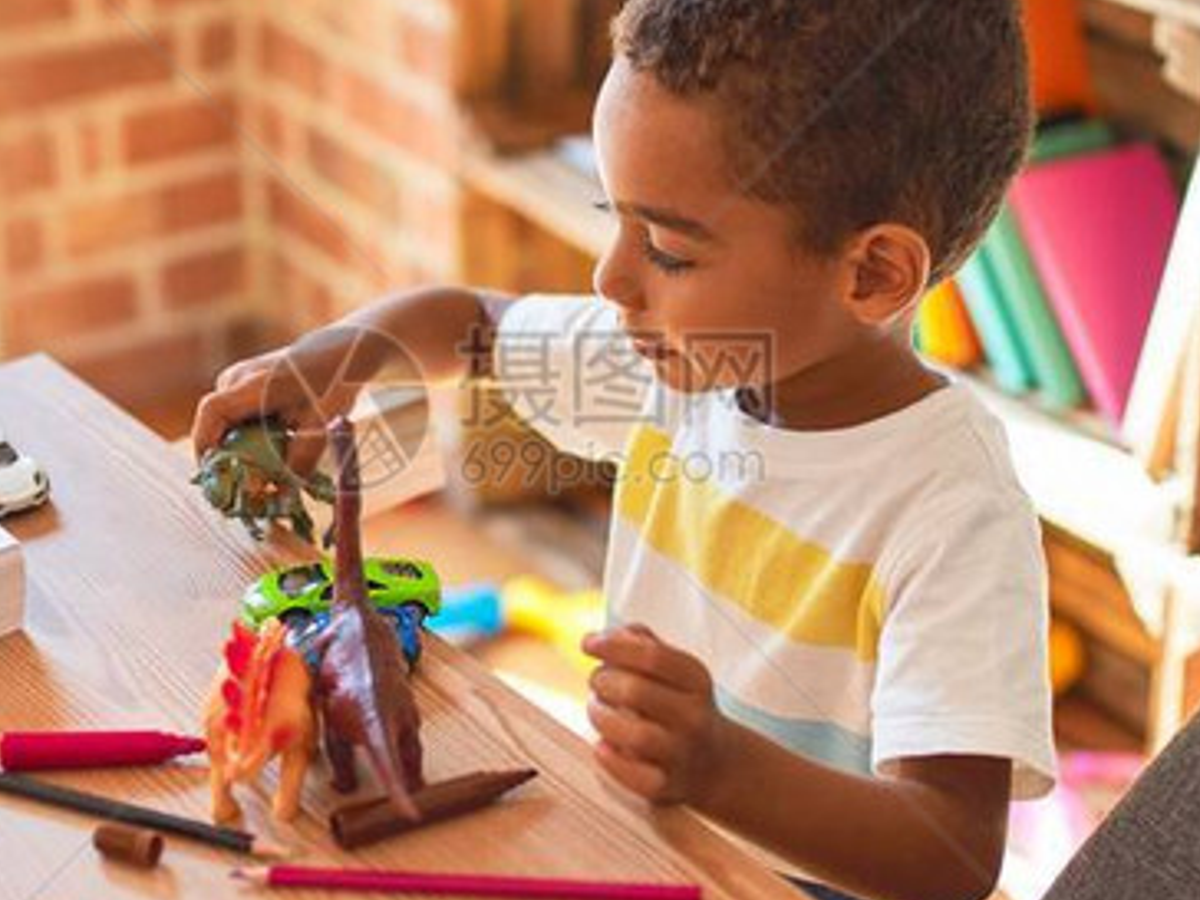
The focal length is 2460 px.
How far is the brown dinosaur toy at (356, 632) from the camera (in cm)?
97.1
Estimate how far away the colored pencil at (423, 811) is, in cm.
95.8
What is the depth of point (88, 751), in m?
0.995
